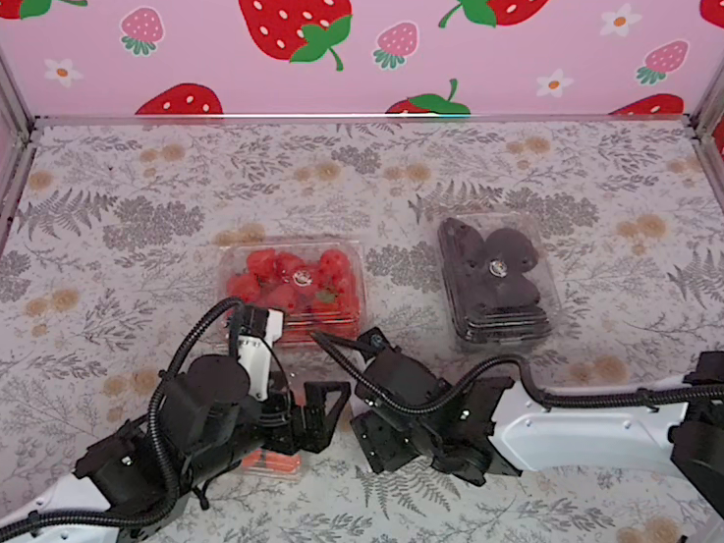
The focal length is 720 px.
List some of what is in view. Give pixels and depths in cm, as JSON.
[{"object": "clear box of dark berries", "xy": [499, 293], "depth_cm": 95.6}]
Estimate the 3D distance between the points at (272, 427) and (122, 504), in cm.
17.9
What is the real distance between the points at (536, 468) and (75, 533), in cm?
37.8
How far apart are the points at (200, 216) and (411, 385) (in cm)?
52.4
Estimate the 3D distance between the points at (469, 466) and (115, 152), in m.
0.798
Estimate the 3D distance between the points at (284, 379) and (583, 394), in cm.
36.6
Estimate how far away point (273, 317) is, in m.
0.743
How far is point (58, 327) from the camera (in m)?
0.993
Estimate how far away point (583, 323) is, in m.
0.993
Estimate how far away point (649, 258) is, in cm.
106.3
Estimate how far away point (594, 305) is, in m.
1.013
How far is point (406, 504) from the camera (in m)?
0.843
